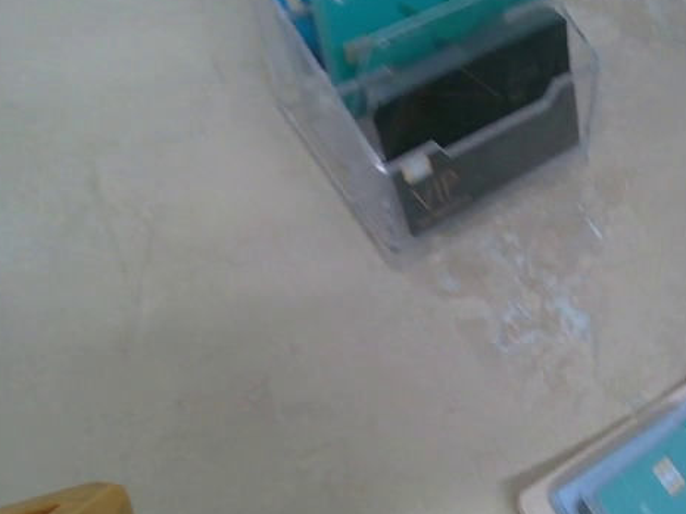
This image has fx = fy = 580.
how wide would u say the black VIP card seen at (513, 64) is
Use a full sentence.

Measured across, the black VIP card seen at (513, 64) comes to 29 mm.

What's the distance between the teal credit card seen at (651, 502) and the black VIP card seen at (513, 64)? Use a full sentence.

A straight line from the teal credit card seen at (651, 502) to the black VIP card seen at (513, 64) would be 167 mm long.

